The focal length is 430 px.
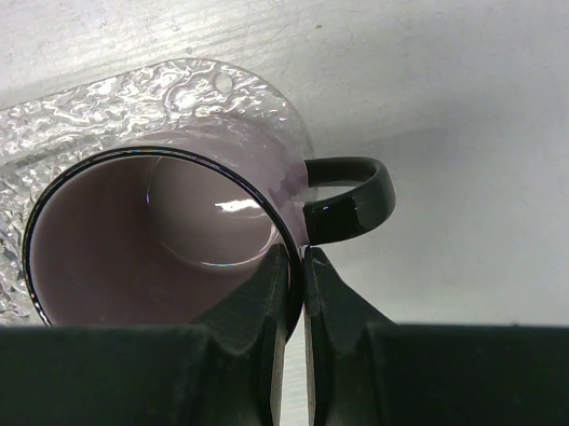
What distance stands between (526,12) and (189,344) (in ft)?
0.686

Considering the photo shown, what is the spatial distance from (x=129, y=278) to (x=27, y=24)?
0.416 feet

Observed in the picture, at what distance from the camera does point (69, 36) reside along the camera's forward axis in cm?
19.6

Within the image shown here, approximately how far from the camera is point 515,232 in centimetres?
21.5

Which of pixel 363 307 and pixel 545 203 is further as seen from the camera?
pixel 545 203

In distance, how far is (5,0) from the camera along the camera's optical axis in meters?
0.193

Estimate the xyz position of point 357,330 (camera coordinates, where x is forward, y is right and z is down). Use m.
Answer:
(0.076, 0.013, 0.021)

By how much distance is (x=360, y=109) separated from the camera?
0.198 metres

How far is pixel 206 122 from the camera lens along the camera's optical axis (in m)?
0.202

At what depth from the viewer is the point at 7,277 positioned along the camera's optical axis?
0.791 feet

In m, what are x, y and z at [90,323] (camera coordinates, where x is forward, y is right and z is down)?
(0.152, -0.068, 0.038)

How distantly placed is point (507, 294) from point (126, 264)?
195 millimetres

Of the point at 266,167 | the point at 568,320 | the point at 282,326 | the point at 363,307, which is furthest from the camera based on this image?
the point at 568,320

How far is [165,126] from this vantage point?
0.677 ft

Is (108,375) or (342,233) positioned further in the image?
(342,233)

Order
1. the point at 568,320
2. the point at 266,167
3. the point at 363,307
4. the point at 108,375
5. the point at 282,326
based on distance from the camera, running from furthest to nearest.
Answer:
the point at 568,320 > the point at 266,167 > the point at 282,326 > the point at 363,307 > the point at 108,375

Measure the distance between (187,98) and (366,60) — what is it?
8.6cm

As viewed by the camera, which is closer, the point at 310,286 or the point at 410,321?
the point at 310,286

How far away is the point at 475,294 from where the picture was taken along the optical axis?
0.750 ft

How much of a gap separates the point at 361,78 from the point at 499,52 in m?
0.063

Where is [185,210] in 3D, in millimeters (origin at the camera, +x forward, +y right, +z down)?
(207, -48, -1)

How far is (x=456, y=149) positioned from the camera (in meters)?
0.202

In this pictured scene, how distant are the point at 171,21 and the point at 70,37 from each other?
0.157 feet
